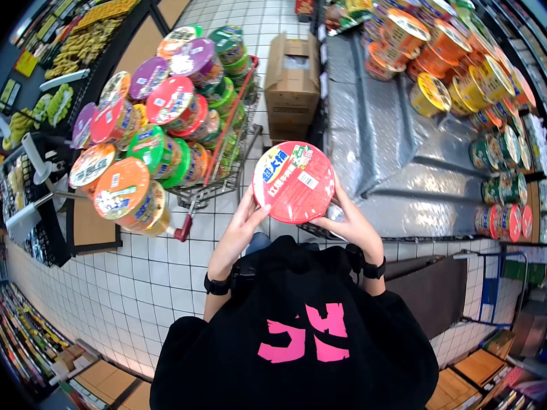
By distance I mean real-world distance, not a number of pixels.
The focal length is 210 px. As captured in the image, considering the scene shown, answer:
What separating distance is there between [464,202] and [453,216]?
91 mm

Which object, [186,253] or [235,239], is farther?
[186,253]

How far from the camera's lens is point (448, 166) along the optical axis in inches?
22.46

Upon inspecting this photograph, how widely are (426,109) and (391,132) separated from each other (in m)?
0.169

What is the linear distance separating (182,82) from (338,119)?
0.510 metres

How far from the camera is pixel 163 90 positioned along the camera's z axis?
18.26 inches

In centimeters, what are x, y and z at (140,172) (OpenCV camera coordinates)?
(-27.2, -6.3, 36.2)

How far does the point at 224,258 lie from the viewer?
0.331 meters

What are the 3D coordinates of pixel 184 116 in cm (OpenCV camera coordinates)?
(-23.0, -22.4, 47.0)

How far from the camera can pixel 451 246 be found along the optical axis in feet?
4.800

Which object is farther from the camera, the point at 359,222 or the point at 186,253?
the point at 186,253

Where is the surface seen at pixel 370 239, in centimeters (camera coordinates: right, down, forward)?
(17.4, 6.4, 34.8)

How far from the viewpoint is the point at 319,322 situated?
9.94 inches

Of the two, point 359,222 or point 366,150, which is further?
point 366,150

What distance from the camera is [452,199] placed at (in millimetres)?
609

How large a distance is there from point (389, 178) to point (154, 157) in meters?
0.671

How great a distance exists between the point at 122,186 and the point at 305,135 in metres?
1.011

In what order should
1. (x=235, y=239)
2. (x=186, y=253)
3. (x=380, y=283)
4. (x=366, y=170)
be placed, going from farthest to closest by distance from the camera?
(x=186, y=253)
(x=366, y=170)
(x=380, y=283)
(x=235, y=239)

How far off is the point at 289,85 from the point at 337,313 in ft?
2.518

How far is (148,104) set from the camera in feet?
1.518

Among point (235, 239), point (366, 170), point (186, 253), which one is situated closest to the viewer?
point (235, 239)

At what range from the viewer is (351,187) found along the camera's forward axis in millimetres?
621

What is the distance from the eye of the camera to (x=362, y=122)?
2.076 feet
